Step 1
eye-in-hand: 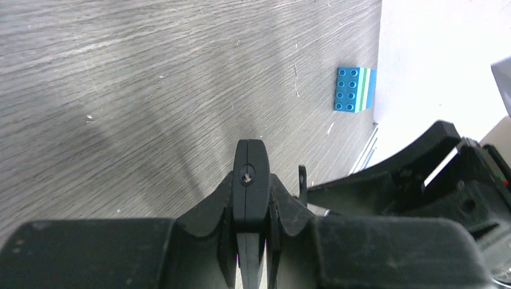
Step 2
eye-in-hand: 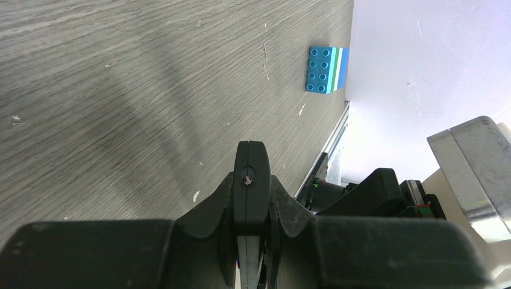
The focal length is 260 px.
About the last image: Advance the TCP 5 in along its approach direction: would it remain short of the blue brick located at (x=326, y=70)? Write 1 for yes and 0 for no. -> 1
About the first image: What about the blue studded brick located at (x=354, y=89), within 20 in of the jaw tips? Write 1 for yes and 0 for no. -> 1
